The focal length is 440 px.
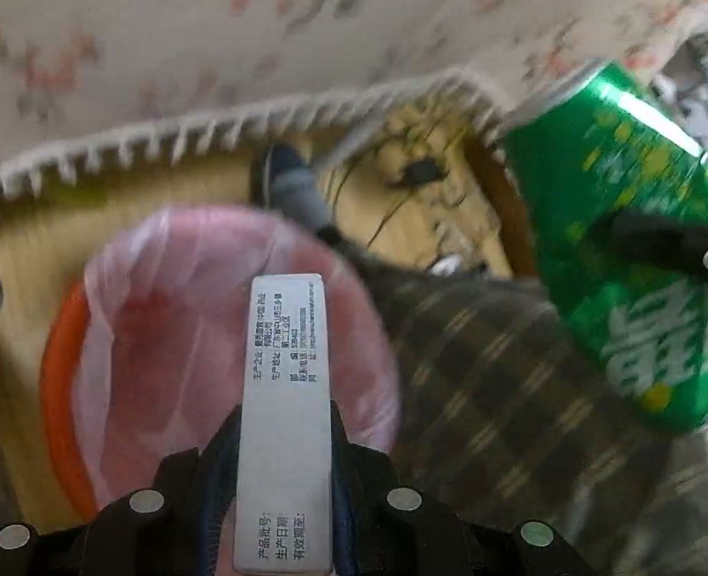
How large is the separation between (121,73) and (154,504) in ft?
0.72

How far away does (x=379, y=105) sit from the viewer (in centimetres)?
37.5

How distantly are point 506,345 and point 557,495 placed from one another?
5.30 inches

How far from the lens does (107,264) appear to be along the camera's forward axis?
0.29 metres

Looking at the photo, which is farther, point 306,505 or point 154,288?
point 154,288

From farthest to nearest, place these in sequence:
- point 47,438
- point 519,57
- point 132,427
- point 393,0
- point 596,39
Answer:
point 132,427, point 519,57, point 596,39, point 47,438, point 393,0

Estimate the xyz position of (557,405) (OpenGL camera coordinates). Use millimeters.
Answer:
(144, -77, -274)

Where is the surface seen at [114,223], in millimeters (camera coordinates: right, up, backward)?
(-340, 98, -561)

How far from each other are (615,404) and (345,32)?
285mm

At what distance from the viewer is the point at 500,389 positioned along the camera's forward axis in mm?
323

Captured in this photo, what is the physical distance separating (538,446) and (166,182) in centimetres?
60.2

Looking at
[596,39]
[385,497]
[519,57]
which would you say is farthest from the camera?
[519,57]

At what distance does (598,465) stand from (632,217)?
0.17 meters

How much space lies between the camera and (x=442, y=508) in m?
0.08

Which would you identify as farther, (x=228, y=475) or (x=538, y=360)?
(x=538, y=360)

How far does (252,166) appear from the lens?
68.1 cm

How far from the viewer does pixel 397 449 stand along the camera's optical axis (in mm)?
382

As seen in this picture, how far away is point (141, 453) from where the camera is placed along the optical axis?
448 mm

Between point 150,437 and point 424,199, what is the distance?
0.67m

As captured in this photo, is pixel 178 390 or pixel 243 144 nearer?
pixel 178 390

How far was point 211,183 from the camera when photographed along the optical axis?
2.148 ft

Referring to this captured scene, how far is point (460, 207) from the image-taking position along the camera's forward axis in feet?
3.08

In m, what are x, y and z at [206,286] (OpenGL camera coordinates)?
(-0.152, 0.002, -0.438)
